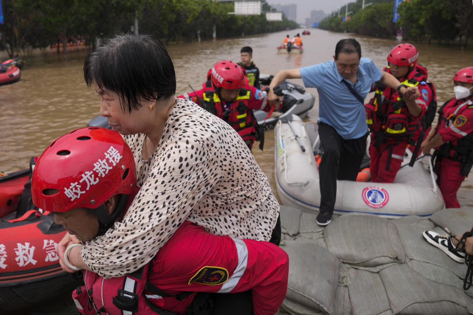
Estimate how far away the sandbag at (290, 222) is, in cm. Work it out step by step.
Edges: (290, 206), (291, 236)
Real size ~ 31.7 cm
Size in pixels = sqrt((291 - 290)**2 + (236 - 206)**2) = 30 px
Focal length ~ 350 px
Depth = focal length * real size / size in pixels = 350 * 31.7 / 30 = 369.8 cm
